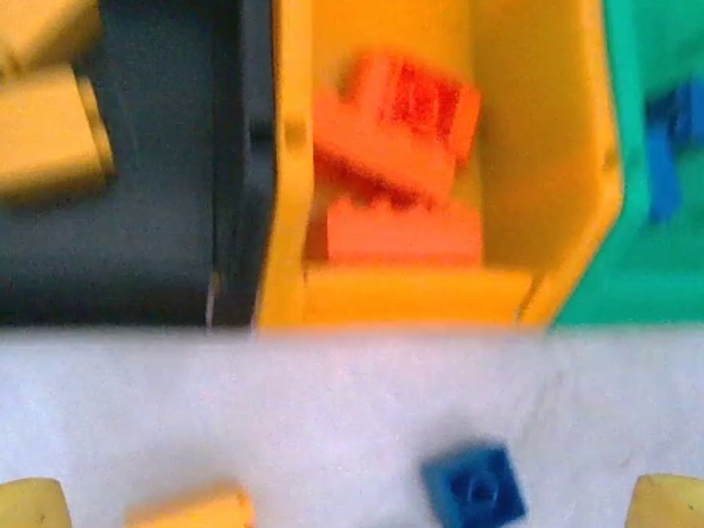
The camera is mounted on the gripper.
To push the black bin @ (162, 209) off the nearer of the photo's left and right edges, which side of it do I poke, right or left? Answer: Right
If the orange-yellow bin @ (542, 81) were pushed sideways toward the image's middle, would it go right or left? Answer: Left
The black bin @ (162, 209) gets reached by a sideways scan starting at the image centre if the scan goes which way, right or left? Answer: Left
